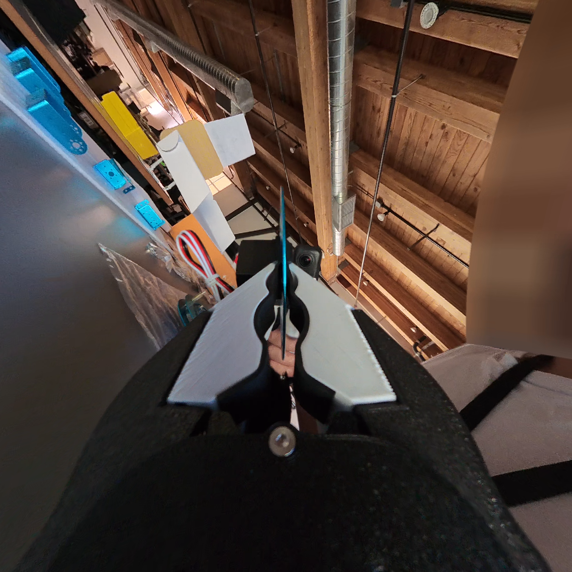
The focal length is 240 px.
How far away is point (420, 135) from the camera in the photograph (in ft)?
9.092

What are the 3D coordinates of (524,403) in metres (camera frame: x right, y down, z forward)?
(0.210, 0.104, 0.211)

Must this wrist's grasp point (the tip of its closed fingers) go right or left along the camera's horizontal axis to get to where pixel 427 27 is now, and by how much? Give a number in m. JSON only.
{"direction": "right", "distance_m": 0.998}

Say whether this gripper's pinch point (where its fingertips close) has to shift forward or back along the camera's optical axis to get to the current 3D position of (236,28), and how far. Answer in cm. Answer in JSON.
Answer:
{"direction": "forward", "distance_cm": 377.3}

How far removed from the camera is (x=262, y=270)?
12.0cm

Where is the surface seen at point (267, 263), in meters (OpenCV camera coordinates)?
(-0.015, -0.017, 0.185)

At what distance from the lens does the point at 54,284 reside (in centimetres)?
15.9

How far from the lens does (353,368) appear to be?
0.072 meters

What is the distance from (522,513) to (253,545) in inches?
8.66

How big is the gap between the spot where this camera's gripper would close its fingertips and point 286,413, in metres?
0.205

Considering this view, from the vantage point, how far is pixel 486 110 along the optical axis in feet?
6.259

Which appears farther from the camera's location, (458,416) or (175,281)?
(175,281)

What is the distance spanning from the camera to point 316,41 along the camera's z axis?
8.083 ft

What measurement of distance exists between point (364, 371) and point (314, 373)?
15mm

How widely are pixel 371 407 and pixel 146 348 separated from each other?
205 millimetres

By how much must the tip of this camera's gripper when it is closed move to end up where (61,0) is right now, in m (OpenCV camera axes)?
(-1.323, -1.668, 1.261)

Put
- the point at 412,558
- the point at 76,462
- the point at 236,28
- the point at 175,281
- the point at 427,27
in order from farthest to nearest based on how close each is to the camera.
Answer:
the point at 236,28 > the point at 427,27 > the point at 175,281 > the point at 76,462 > the point at 412,558

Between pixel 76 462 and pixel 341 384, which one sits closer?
pixel 341 384

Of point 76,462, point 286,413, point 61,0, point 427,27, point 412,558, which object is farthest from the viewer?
point 427,27

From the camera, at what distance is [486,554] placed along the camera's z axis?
1.50 inches

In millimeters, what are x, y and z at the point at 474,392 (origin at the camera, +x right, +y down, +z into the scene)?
(193, 109, 246)

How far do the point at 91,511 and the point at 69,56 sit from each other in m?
7.769

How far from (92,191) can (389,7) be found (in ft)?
9.796

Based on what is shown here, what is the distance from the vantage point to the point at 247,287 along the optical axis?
109mm

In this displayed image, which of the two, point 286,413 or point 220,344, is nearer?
point 220,344

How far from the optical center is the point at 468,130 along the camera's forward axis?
6.844 ft

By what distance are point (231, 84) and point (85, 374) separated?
513.4 cm
